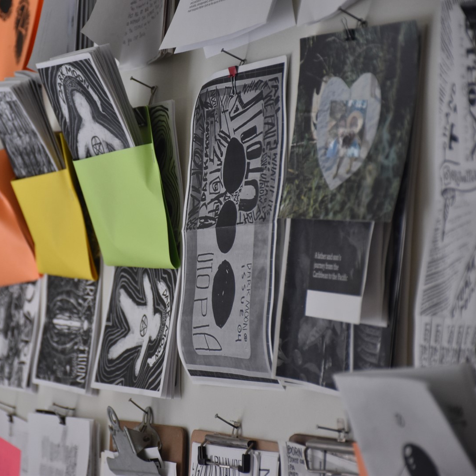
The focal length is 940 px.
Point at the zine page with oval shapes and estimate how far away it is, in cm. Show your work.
Location: (232, 224)
Endpoints: (221, 382), (246, 65)
Span in the image = √((246 - 221)² + (382 - 65)²) = 318 px
True span ≈ 29.0 cm
Distance = focal length · true span / span in the image = 940 · 29.0 / 318 = 85.7 cm
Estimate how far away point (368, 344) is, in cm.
74.5
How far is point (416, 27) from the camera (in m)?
0.73
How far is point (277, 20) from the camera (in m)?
0.83
